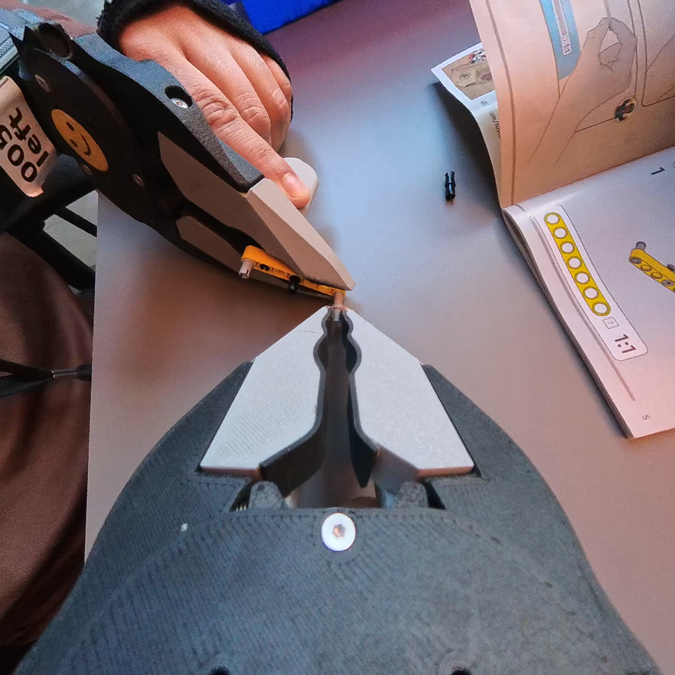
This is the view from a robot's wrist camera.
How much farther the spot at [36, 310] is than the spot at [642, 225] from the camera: 0.104 metres.
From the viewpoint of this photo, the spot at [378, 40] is 0.210 metres away.
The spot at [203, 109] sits 0.119 metres from the camera.
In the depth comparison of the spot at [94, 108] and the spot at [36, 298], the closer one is the spot at [94, 108].
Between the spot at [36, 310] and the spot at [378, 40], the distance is 0.346 metres.
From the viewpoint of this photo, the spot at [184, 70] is 0.119 metres away.
